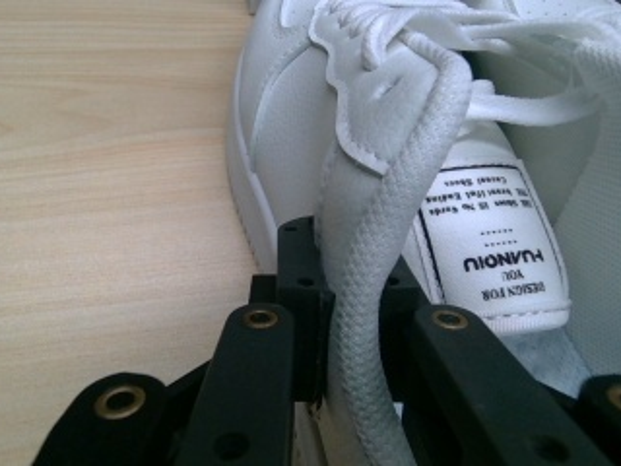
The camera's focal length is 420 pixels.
Along the viewing direction, how far away is the surface at 41,301? A rough figure will do. About 140 millimeters.
I need to know if the surface at 187,259 is closer than 400 millimeters to the camera. Yes.
closest to cam between the tongue label at 491,245 and the surface at 218,230? The tongue label at 491,245.
If I'm looking through this camera, how far away is the surface at 602,344? A rough figure will do. About 104 millimeters.
Give me the direct distance from the surface at 187,259 to the tongue label at 491,245. A rough figure will do. About 106 millimeters.
How far off is the surface at 26,235 from whoever took this picture? A rough figure will do. About 152 millimeters.
What distance is the surface at 503,204 from the camera at? A rough figure will do. About 110 millimeters.
Checking: how far is the surface at 567,369 from my camera right now? A rough figure will do. About 112 millimeters.
